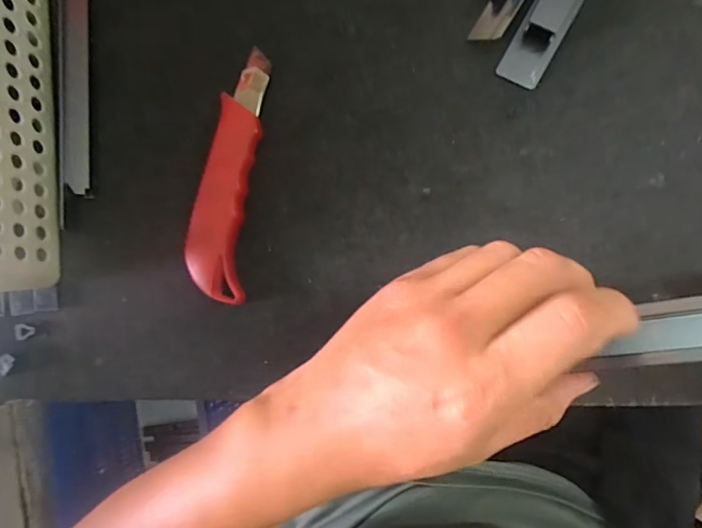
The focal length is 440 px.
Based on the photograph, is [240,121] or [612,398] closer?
[612,398]

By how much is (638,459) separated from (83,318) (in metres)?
0.466

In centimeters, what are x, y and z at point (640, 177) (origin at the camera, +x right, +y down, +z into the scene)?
(17.1, -5.1, 25.5)

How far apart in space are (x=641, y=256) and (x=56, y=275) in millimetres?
383

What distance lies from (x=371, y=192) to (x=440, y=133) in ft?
0.185

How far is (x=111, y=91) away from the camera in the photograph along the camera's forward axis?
312 mm

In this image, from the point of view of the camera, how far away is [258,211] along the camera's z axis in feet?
0.949

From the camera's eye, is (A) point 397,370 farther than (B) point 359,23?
No

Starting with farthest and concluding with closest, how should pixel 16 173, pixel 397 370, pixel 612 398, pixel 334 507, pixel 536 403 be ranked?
pixel 334 507
pixel 16 173
pixel 612 398
pixel 536 403
pixel 397 370

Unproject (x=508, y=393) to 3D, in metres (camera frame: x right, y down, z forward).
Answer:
(0.055, 0.046, 0.150)

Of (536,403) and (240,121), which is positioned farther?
(240,121)

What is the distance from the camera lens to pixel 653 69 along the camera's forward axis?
25.4 cm

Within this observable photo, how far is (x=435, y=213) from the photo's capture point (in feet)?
0.905

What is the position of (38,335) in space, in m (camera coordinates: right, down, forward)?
(-0.225, 0.052, 0.318)

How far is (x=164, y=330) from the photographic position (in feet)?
0.976

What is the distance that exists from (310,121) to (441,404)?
0.668 ft

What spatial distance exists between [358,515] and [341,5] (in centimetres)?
39.2

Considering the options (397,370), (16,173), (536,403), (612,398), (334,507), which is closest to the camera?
(397,370)

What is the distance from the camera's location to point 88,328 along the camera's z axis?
308 mm

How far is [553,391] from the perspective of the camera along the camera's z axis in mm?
191

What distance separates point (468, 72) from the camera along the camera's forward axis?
0.902ft

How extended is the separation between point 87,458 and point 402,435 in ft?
3.200

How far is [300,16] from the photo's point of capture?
297mm
